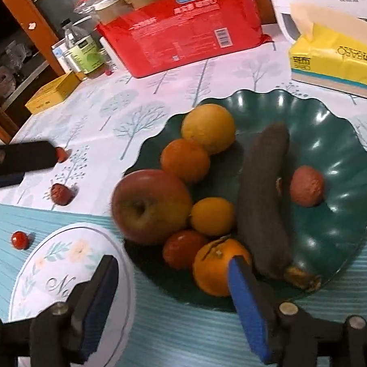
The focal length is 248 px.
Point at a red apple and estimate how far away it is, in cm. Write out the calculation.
Position in the image: (149, 204)
Edge pixels: (117, 227), (182, 182)
Size in pixels = √((182 − 117)² + (227 − 182)²) = 79 px
Real size ≈ 6.4 cm
Depth = focal length × real size / size in pixels = 248 × 6.4 / 79 = 20.1 cm
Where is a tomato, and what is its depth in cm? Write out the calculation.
Position in the image: (183, 248)
Edge pixels: (170, 266), (195, 230)
Size in pixels = √((195 − 170)² + (266 − 230)²) = 44 px
Real size ≈ 3.4 cm
Depth = focal length × real size / size in pixels = 248 × 3.4 / 44 = 19.2 cm
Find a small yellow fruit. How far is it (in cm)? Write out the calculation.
Position in the image: (212, 215)
Edge pixels: (190, 217), (234, 217)
Size in pixels = 234 − 190 = 44 px
Real size ≈ 3.5 cm
Depth = focal length × real size / size in pixels = 248 × 3.5 / 44 = 19.7 cm
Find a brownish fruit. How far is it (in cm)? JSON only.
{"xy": [306, 185], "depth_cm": 17.1}
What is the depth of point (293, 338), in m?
0.062
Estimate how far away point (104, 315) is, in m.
0.094
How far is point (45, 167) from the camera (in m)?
0.126
